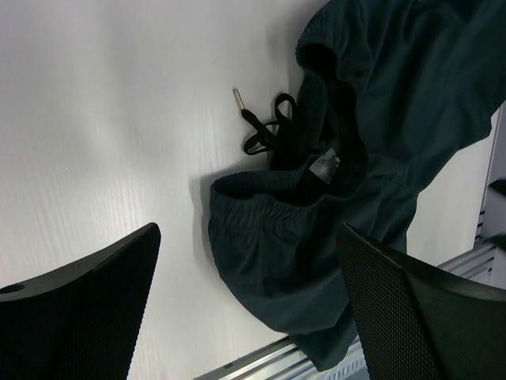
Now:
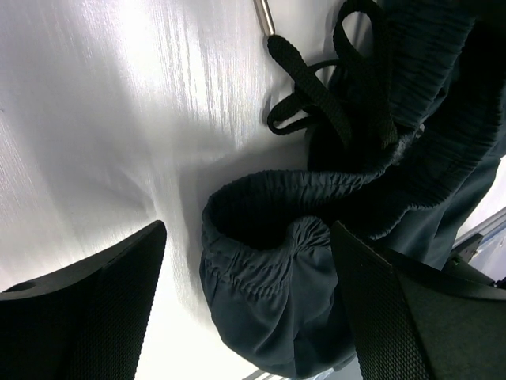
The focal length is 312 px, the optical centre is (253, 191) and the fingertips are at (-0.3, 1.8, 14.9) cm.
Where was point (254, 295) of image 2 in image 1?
[236, 234]
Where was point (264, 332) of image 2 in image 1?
[243, 259]
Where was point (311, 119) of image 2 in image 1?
[266, 149]
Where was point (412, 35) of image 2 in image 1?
[309, 107]
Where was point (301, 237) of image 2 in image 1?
[263, 207]
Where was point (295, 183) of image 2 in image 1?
[258, 178]
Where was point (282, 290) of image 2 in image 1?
[253, 232]
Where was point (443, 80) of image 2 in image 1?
[321, 125]
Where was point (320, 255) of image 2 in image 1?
[280, 228]
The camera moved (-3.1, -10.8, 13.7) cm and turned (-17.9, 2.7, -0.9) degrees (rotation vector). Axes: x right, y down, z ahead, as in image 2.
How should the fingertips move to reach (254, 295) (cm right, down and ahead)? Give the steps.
In image 1: (236, 234)
Lens distortion: small
Without the rotation = (236, 234) rotated by (17.9, -2.7, 0.9) degrees = (221, 135)
Disparity in y = 135 − 295 = -160 px
Pixels from centre = 135 − 191 = -56 px
Depth = (focal length × move down − pixels from centre × move ahead) ÷ disparity = (312 × (-10.8) − (-56) × 13.7) ÷ (-160) = (-3369.6 − (-767.2)) ÷ (-160) = -2602.4 ÷ (-160) = 16.3 cm
Right of the camera = (x − centre x) × depth ÷ focal length = (254 − 253) × 16.3 ÷ 312 = 0.1 cm
Down from the camera = (y − centre y) × depth ÷ focal length = (295 − 191) × 16.3 ÷ 312 = 5.4 cm
Offset = (right, down, depth) − fingertips = (0.1, 5.4, 16.3) − (-0.3, 1.8, 14.9) = (0.4, 3.6, 1.4) cm
Between the fingers? no
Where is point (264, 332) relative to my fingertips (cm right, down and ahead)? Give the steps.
In image 1: (243, 259)
Lens distortion: small
Without the rotation = (243, 259) rotated by (17.9, -2.7, 0.9) degrees = (228, 160)
Disparity in y = 160 − 332 = -172 px
Pixels from centre = 160 − 191 = -31 px
Depth = (focal length × move down − pixels from centre × move ahead) ÷ disparity = (312 × (-10.8) − (-31) × 13.7) ÷ (-172) = (-3369.6 − (-424.7)) ÷ (-172) = -2944.9 ÷ (-172) = 17.1 cm
Right of the camera = (x − centre x) × depth ÷ focal length = (264 − 253) × 17.1 ÷ 312 = 0.6 cm
Down from the camera = (y − centre y) × depth ÷ focal length = (332 − 191) × 17.1 ÷ 312 = 7.7 cm
Offset = (right, down, depth) − fingertips = (0.6, 7.7, 17.1) − (-0.3, 1.8, 14.9) = (0.9, 5.9, 2.2) cm
Between the fingers? no
